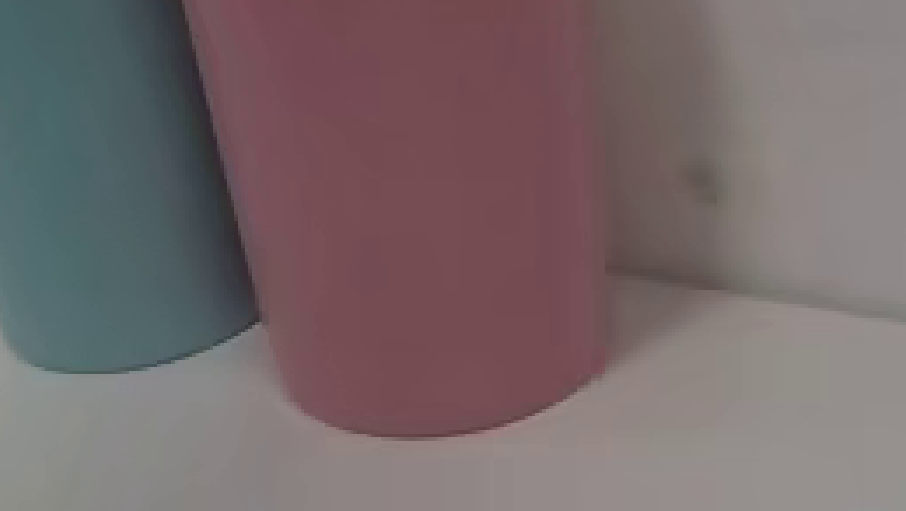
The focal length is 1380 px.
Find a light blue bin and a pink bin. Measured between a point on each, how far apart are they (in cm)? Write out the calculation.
Light blue bin: at (47, 43), depth ≈ 55.9 cm
Pink bin: at (393, 57), depth ≈ 47.2 cm
Offset in the image plane ≈ 13.6 cm
Depth offset = 55.9 - 47.2 = 8.7 cm
Distance = sqrt(offset in the image plane^2 + depth offset^2) = sqrt(13.6^2 + 8.7^2) = 16.1 cm
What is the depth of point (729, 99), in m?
0.561
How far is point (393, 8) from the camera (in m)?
0.464
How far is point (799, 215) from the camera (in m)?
0.565
